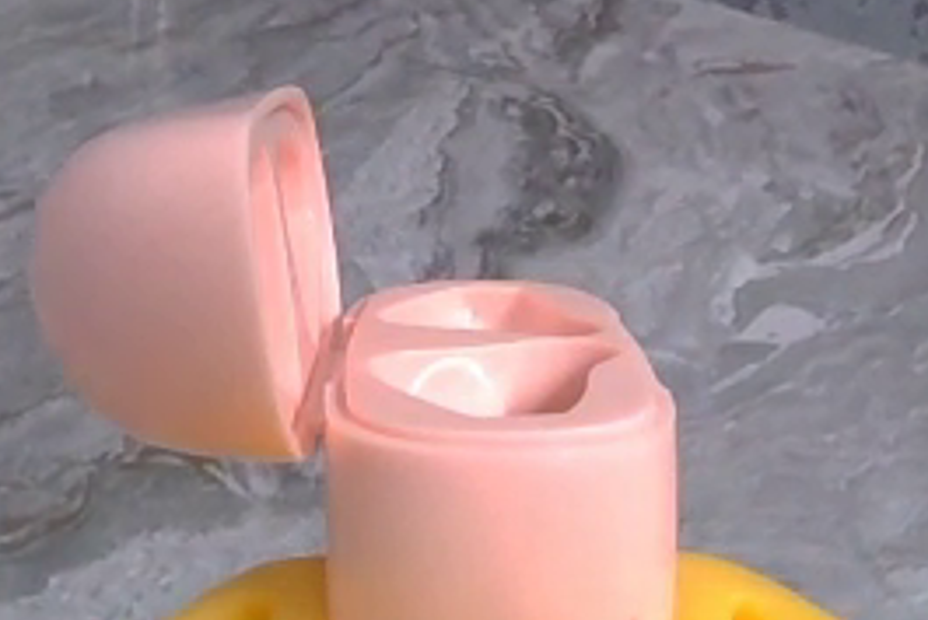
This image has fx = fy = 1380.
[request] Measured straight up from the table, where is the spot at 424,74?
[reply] 0.0cm.
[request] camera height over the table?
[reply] 33.1cm.
